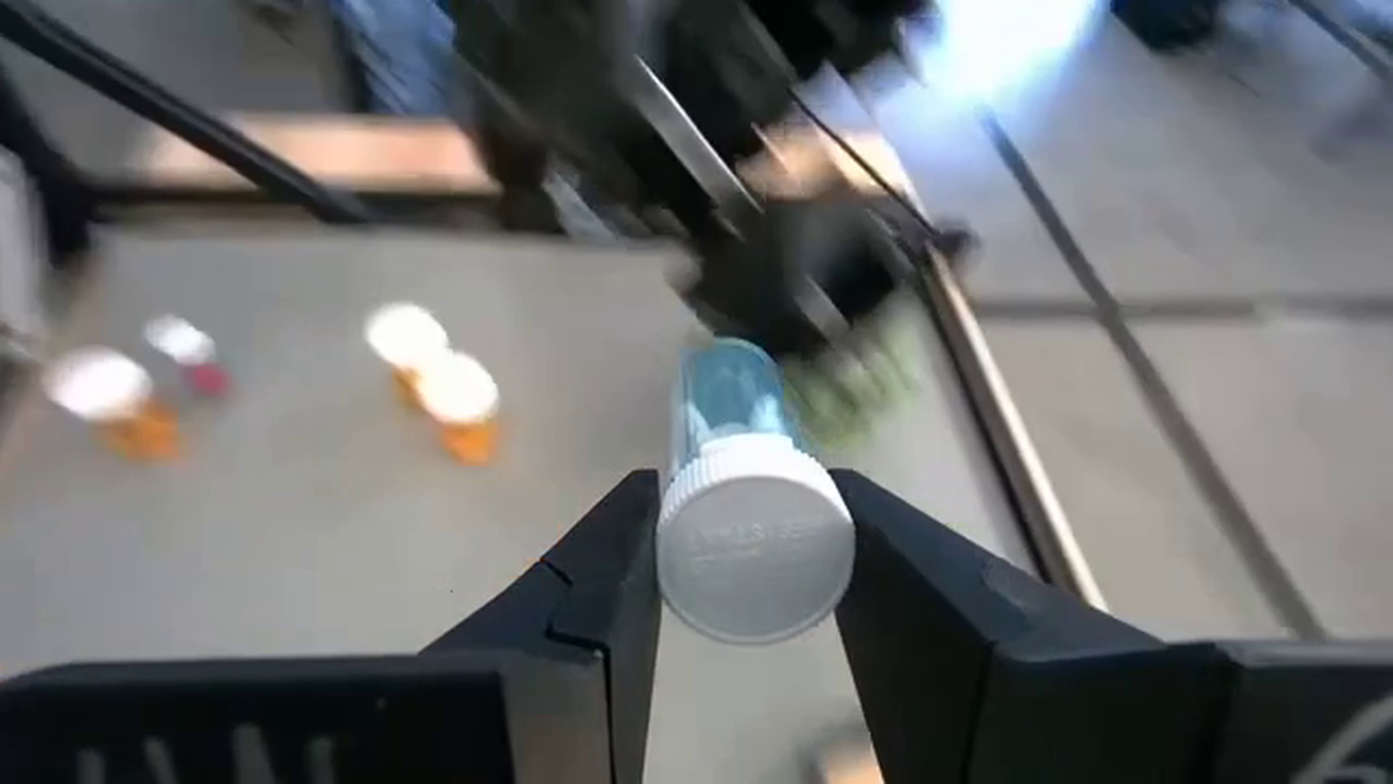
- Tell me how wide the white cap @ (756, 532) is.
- 2.4 cm.
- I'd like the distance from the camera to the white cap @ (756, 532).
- 8.7 cm.
